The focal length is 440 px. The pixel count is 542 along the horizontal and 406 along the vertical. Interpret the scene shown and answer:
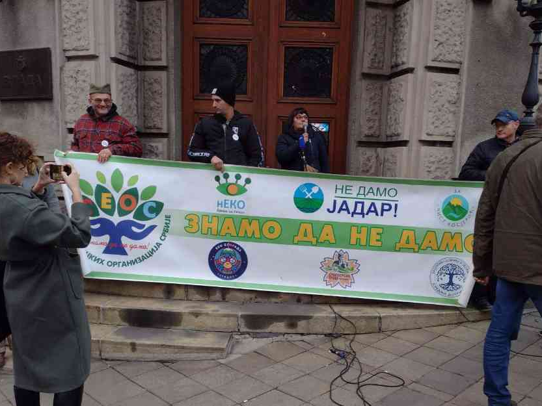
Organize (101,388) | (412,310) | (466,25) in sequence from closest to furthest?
(101,388), (412,310), (466,25)

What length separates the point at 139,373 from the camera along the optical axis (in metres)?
3.46

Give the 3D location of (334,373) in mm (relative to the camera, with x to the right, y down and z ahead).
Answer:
(498, 1343, 3429)

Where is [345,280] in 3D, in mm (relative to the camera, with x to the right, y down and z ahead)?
(733, 765, 4298)

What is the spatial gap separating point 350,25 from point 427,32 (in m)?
1.08

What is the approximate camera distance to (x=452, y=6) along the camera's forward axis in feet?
16.6

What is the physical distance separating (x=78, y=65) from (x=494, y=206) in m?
4.81

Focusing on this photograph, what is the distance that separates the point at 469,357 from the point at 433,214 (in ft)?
4.34

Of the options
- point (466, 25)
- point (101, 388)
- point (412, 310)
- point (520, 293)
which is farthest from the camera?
point (466, 25)

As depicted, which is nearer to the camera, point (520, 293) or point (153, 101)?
point (520, 293)

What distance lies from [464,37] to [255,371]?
14.7 feet

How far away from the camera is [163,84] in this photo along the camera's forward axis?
5916 millimetres

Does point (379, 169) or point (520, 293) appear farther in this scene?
point (379, 169)

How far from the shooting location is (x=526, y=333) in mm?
4228

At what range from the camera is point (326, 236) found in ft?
13.9

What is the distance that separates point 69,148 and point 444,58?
4675 mm

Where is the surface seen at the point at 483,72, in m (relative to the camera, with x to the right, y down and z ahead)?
(2.62, -1.61, 5.34)

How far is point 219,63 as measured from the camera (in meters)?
5.96

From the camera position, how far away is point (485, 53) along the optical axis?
17.4ft

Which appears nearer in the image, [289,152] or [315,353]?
[315,353]

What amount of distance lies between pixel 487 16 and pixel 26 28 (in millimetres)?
5673

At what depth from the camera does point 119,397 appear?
3.11 metres

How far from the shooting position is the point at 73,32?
17.2ft
